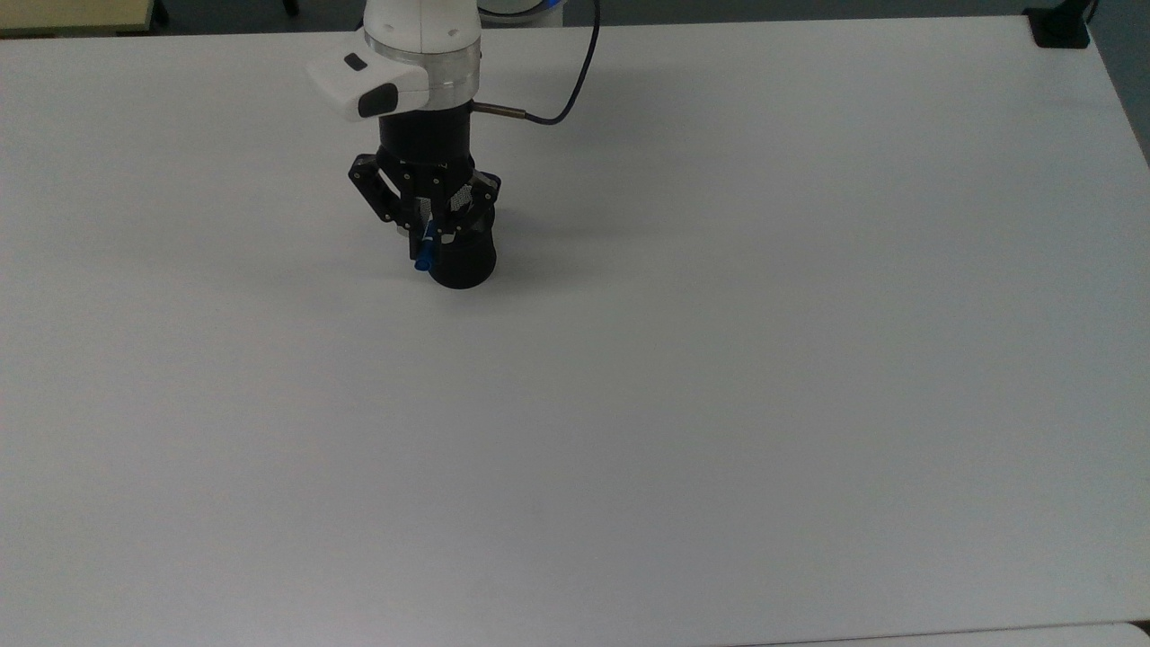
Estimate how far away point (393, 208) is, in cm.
72.8
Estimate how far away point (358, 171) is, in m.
0.696
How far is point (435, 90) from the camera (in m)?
0.603
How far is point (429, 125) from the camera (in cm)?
63.0
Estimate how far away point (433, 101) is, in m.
0.609
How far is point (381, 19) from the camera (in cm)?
57.4
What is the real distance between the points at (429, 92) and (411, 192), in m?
0.120
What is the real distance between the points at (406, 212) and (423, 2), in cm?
21.2
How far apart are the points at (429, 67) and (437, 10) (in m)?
0.042
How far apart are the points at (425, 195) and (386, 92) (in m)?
0.136
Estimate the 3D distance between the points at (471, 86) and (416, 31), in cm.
6.8
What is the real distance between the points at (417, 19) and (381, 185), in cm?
19.0
